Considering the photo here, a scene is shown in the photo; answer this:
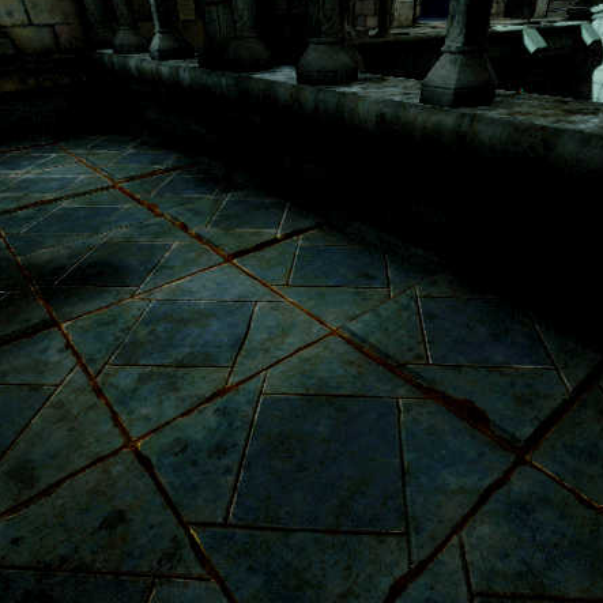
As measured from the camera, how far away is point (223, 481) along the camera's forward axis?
4.69 feet

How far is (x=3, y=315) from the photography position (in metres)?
2.26

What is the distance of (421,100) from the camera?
2133 mm

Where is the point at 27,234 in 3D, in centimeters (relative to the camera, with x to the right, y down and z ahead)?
(-193, -46, 323)

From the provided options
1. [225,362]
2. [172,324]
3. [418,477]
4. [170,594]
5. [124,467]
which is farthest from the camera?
[172,324]

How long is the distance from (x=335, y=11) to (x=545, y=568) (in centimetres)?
282

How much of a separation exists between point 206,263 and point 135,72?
2.89 meters

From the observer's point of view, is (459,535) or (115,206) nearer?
(459,535)

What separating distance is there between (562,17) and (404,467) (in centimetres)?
1896

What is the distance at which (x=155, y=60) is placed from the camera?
421cm

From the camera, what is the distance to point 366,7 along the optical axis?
10.8 metres

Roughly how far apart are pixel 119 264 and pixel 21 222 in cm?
126

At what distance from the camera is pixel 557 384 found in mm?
1653

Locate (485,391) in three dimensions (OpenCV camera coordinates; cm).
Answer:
(72, 35, 165)

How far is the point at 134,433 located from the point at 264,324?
2.55 ft

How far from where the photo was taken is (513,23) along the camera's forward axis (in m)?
11.2

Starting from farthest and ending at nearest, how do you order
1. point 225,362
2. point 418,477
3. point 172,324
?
point 172,324
point 225,362
point 418,477

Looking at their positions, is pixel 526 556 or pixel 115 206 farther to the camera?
pixel 115 206

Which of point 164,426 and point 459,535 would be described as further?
point 164,426

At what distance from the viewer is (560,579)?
1109 mm

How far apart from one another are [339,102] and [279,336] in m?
1.36

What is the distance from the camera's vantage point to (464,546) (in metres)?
1.20

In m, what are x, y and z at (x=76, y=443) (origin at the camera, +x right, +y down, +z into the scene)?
(-0.81, 0.52, 1.60)
